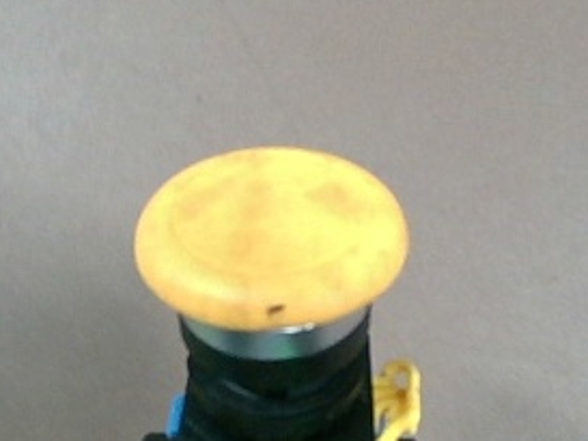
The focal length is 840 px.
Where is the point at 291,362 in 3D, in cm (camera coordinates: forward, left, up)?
(12.5, 0.0, -2.1)

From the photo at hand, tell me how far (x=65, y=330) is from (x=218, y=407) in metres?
0.14

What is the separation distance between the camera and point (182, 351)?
0.854ft

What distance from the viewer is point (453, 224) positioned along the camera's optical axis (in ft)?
0.85

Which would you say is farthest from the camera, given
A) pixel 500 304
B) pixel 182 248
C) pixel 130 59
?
pixel 130 59

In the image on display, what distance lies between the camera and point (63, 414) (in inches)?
10.26

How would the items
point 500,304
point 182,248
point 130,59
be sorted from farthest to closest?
point 130,59 → point 500,304 → point 182,248

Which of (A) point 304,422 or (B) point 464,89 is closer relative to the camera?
(A) point 304,422

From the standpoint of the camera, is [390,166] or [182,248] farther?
[390,166]

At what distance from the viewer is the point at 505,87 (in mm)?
263

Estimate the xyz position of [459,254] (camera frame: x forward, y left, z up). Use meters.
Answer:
(0.257, -0.051, -0.011)

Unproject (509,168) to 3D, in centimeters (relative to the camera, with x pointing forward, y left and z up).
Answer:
(25.9, -6.8, 1.6)

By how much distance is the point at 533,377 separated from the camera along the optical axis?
25.0 centimetres

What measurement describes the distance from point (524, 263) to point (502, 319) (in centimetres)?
1.9

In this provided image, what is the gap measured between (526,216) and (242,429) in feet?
0.49

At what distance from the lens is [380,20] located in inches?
10.59

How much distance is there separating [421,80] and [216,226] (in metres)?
0.16

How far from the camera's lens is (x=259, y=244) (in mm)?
120

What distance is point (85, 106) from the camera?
27.3 cm

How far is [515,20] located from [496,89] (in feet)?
0.08

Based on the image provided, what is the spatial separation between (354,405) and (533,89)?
157 mm

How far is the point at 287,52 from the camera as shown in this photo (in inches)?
10.64

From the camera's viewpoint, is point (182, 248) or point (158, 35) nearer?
point (182, 248)
